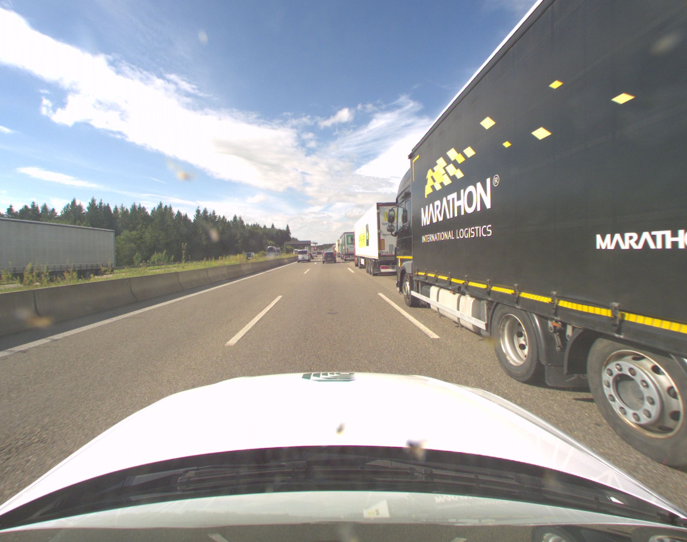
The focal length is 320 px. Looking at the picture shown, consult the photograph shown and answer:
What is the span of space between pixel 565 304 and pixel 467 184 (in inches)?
93.3

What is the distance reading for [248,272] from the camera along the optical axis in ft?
84.0

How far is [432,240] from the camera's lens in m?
6.35

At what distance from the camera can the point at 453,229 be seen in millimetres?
5407

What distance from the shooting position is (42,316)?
7036 mm

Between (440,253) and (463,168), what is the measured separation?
5.40 feet

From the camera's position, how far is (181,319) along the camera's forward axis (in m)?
7.43

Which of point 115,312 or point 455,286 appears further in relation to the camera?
point 115,312

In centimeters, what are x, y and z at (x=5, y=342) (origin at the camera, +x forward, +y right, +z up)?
(549, -606, -127)

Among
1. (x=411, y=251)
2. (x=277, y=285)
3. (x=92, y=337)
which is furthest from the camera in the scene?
(x=277, y=285)

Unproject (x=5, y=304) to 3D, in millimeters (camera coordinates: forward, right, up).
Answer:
(6301, -7014, -685)

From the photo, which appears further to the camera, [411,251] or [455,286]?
[411,251]

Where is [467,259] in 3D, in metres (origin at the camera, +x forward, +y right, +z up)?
(4.90, 1.84, 0.18)

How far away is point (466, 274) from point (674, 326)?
2889mm

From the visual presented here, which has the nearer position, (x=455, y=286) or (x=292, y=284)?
(x=455, y=286)

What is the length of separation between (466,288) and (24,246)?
24.4 m

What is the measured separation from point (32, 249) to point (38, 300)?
1640 cm

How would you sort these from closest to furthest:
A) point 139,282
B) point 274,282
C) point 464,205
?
1. point 464,205
2. point 139,282
3. point 274,282

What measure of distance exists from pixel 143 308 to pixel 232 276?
12541mm

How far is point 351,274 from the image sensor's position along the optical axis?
834 inches

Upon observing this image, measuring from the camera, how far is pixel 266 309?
8.58 meters

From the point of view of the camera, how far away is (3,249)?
1663cm

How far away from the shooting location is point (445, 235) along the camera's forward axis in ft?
19.0
